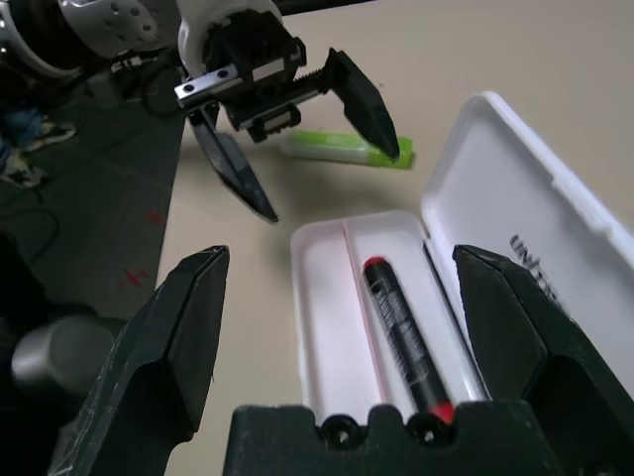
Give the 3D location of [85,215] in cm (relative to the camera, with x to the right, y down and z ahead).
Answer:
(-91.8, -9.4, 157.8)

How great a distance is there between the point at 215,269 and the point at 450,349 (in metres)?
0.14

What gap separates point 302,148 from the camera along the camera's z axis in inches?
13.06

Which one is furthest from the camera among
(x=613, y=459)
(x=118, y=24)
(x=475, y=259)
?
(x=118, y=24)

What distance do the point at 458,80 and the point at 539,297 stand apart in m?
0.37

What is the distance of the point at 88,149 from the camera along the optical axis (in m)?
1.93

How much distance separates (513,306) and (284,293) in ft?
0.55

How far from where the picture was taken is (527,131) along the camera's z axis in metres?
0.18

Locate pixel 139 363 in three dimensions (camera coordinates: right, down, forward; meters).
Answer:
(-0.032, 0.023, 0.073)

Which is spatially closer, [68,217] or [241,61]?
[241,61]

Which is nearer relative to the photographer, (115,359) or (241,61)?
(115,359)

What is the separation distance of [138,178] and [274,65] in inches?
65.97

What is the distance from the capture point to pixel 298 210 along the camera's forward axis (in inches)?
11.48

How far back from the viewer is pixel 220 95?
0.21 metres

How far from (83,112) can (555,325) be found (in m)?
2.64

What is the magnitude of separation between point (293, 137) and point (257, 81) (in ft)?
0.41

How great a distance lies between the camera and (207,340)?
99 mm

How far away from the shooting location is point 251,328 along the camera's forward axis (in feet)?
0.75

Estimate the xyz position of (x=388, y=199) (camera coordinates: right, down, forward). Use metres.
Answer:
(0.057, -0.029, 0.289)

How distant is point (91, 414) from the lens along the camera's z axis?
6.6 centimetres

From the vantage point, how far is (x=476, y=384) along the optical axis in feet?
0.62

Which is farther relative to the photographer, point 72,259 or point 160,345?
point 72,259

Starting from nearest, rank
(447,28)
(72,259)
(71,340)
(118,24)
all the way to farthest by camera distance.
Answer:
(118,24) < (71,340) < (447,28) < (72,259)
